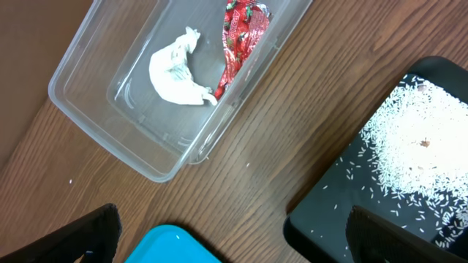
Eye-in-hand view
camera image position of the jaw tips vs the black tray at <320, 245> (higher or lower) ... higher
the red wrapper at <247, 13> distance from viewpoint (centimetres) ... 29
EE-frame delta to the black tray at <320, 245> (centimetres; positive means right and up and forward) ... 12, -20, 15
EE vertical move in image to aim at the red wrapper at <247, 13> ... up
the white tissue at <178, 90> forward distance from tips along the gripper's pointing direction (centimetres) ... 23
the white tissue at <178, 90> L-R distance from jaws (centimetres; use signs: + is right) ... -7
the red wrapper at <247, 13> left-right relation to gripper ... right
